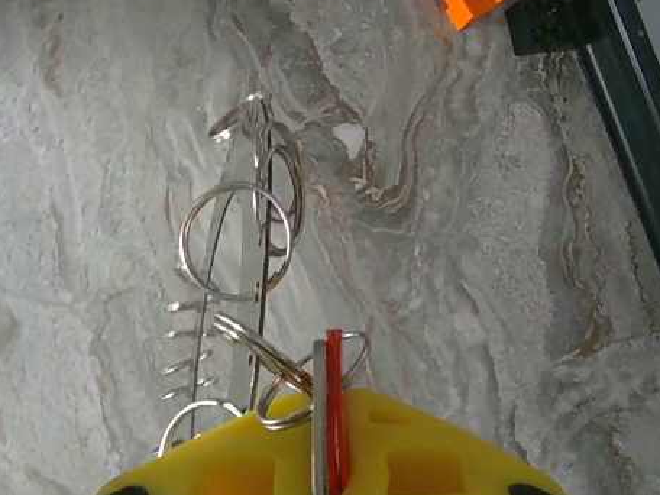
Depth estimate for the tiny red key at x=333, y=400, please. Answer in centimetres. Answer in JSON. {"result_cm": 7.3}
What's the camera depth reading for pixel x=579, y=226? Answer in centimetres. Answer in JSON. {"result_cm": 36.6}
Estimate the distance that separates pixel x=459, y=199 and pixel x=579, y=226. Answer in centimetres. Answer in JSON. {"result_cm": 8.6}
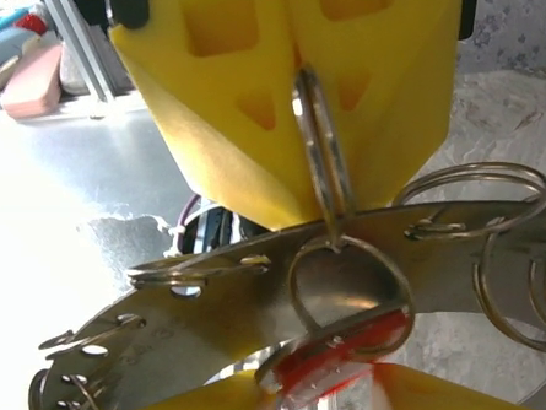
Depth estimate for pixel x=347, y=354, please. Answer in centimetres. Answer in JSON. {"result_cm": 7.5}
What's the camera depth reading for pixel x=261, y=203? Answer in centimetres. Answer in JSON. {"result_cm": 7.0}
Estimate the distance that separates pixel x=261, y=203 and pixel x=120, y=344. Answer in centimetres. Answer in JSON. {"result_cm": 3.4}
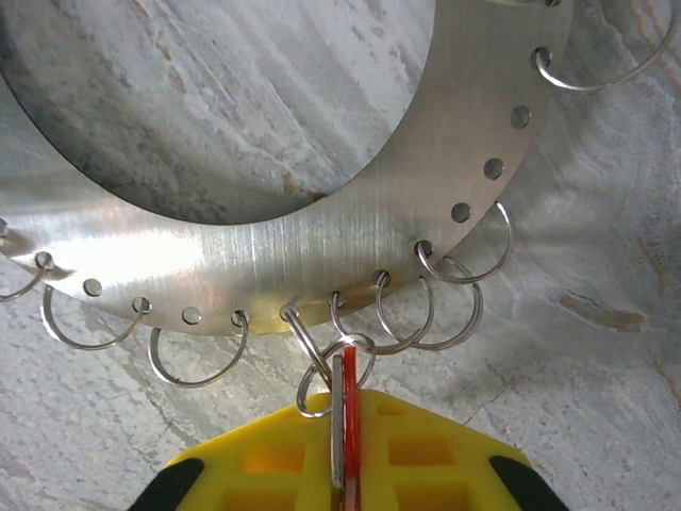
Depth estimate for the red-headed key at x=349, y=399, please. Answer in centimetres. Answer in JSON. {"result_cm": 7.0}
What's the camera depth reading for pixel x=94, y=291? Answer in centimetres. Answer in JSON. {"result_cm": 10.2}
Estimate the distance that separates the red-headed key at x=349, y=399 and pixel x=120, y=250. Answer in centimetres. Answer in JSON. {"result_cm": 6.6}
